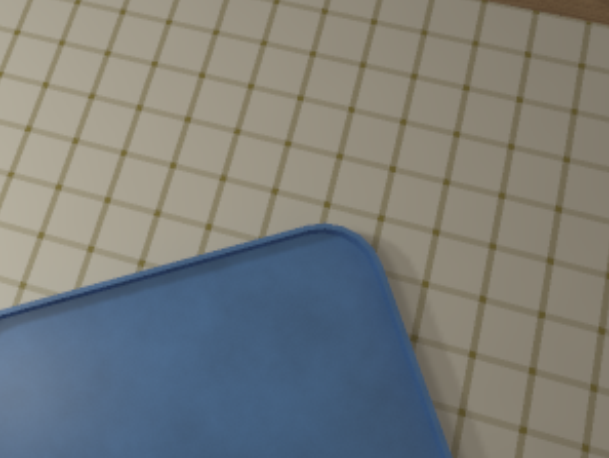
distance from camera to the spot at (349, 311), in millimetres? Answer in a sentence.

I'd say 380 millimetres.

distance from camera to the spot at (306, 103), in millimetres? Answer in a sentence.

I'd say 424 millimetres.

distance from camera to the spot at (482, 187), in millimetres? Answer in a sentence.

I'd say 421 millimetres.

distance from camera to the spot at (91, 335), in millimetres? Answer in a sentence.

I'd say 353 millimetres.

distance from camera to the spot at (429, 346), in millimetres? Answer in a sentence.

I'd say 384 millimetres.

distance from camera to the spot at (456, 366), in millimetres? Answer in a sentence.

I'd say 382 millimetres.

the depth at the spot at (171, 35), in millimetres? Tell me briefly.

428 millimetres, roughly.

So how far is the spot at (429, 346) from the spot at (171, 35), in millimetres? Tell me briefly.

About 280 millimetres apart.

